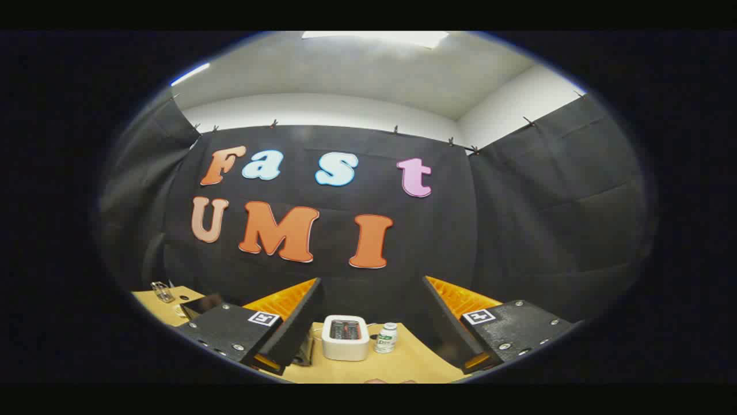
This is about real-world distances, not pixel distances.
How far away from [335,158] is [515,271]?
106.5 cm

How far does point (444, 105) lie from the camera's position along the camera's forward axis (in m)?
1.699

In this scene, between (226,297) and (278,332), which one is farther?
(226,297)

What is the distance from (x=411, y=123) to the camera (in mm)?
1750

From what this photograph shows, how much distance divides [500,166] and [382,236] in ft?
2.596

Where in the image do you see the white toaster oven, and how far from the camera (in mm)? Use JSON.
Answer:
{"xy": [345, 338], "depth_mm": 421}

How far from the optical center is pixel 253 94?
1410mm

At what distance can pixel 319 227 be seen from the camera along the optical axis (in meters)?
0.792

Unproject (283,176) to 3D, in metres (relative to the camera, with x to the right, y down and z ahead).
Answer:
(-0.435, -0.213, 0.822)

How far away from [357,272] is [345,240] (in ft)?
0.542

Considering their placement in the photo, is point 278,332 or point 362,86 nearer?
point 278,332

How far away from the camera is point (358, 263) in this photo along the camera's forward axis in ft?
2.570

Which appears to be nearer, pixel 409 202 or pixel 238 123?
pixel 409 202

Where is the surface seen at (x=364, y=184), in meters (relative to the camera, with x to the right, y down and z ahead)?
(-0.042, -0.165, 0.879)

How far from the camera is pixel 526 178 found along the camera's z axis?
2.219 ft

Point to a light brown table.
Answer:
(403, 363)

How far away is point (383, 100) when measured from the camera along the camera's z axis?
68.28 inches

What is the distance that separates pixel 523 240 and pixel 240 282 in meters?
1.321

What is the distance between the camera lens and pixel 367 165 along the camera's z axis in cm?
91.0

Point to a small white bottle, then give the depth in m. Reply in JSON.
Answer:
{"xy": [387, 338], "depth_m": 0.479}
